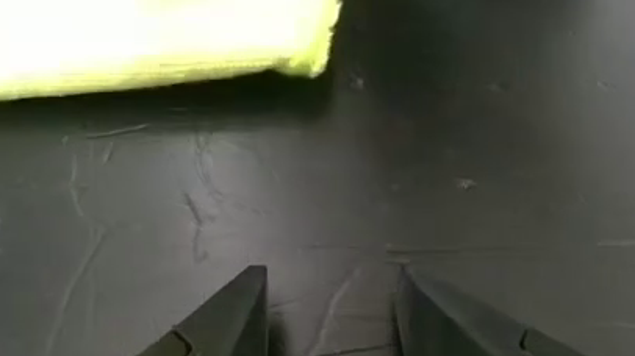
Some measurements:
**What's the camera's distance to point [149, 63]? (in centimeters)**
13.6 cm.

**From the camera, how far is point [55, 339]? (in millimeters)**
114 mm.

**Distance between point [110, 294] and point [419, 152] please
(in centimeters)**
8.6 cm.

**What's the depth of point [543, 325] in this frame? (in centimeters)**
11.3 cm.

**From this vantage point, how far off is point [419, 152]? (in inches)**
5.4 in.

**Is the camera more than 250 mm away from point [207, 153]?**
No.

